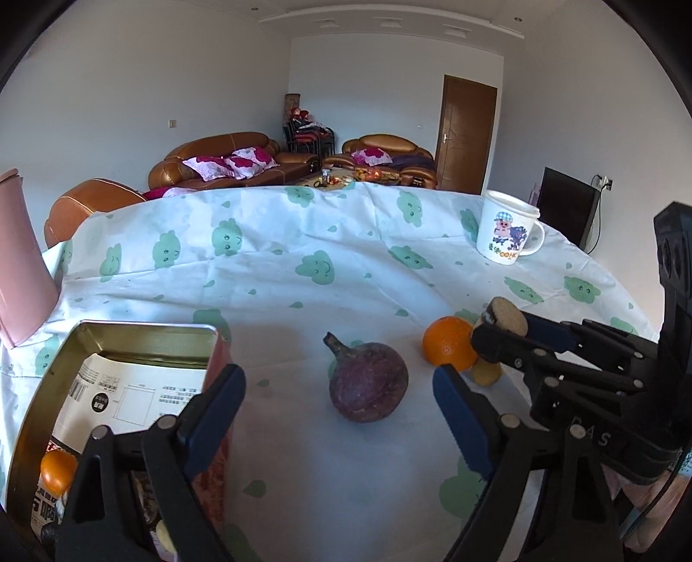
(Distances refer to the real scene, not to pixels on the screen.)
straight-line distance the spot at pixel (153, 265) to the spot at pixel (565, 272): 610mm
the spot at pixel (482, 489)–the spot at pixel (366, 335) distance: 154mm
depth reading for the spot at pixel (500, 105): 2778mm
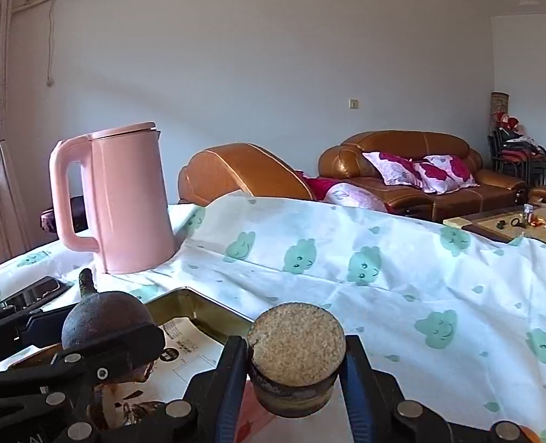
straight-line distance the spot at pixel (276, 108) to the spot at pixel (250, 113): 226mm
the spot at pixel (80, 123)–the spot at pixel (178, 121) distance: 739mm
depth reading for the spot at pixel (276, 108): 2647mm
